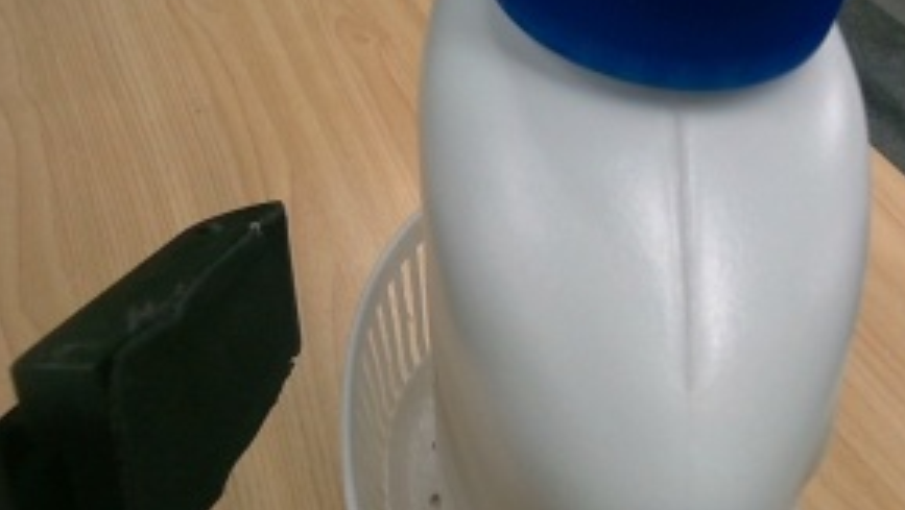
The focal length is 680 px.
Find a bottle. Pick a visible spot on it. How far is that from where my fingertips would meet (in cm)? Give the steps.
Where the fingertips would meet: pixel (603, 239), depth ~ 11.2 cm
Bottle: pixel (646, 145), depth ~ 6.0 cm
Ahead = object depth - fingertip depth = 6.0 - 11.2 = -5.2 cm
Right of the fingertips ~ 0.0 cm
Down from the fingertips ~ -1.2 cm
Total distance = sqrt(ahead**2 + right**2 + down**2) = sqrt((-5.2)**2 + 0.0**2 + (-1.2)**2) = 5.3 cm
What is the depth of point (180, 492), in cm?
6.5
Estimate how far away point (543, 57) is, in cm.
6.4
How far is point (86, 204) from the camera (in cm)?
29.4
